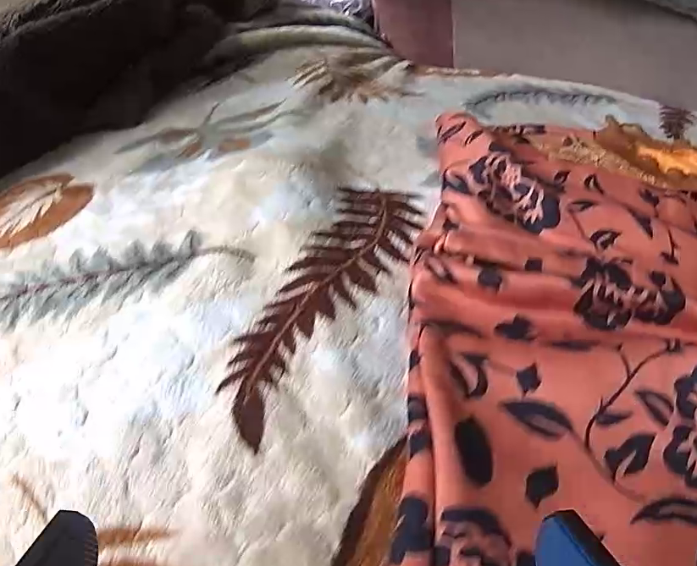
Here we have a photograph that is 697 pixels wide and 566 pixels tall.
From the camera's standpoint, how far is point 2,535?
0.166m

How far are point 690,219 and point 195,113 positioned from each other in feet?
1.472

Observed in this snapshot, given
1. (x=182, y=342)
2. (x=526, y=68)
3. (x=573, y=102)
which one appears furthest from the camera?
(x=526, y=68)

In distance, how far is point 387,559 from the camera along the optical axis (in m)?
0.167

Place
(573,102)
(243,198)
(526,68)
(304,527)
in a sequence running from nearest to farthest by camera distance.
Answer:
(304,527) < (243,198) < (573,102) < (526,68)

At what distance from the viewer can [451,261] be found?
0.268m

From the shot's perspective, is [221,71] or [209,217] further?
[221,71]

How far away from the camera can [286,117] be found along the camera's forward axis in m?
0.445

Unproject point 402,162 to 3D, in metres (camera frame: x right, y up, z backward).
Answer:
(0.044, 0.097, -0.407)

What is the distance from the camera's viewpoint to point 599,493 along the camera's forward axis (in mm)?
178

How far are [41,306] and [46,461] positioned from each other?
0.116 m

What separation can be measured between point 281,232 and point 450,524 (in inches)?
7.73

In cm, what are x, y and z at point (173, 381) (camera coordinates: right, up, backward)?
(-8.1, -4.5, -22.8)

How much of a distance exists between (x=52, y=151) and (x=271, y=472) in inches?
17.41

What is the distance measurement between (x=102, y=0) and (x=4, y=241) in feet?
0.984

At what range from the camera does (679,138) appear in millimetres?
480

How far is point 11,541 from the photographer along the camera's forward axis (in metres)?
0.164

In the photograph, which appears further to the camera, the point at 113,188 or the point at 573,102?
the point at 573,102

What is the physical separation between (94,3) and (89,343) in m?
0.412

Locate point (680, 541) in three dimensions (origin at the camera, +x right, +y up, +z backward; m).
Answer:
(0.136, -0.095, -0.157)

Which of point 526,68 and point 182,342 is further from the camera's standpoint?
point 526,68

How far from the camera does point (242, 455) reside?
0.198 metres

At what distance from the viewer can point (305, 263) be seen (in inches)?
11.31
